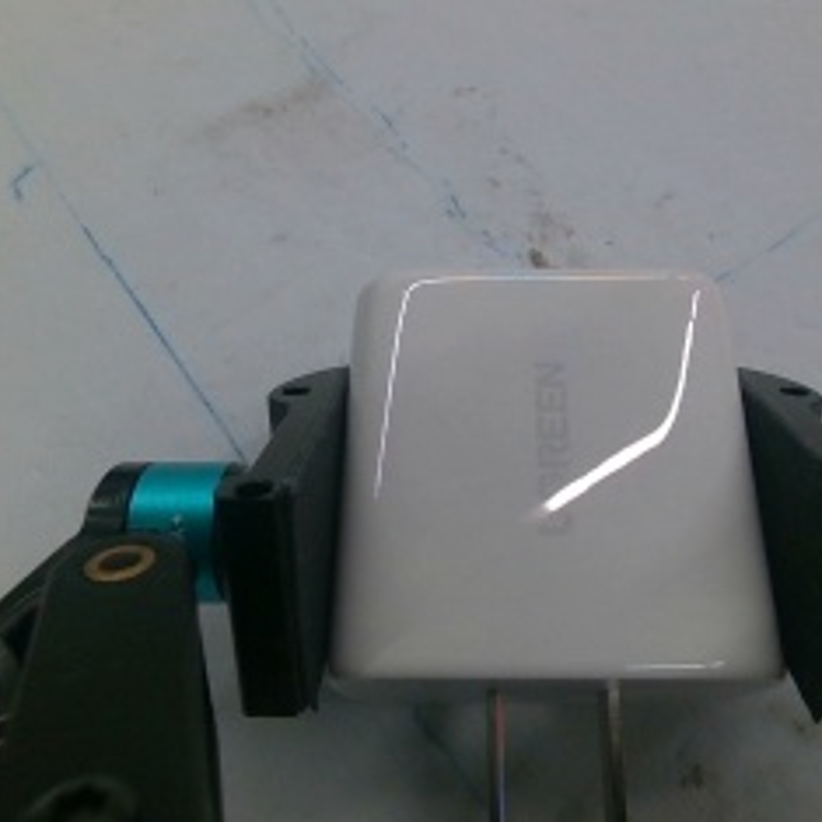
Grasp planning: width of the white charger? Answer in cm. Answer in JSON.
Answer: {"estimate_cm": 4.4}
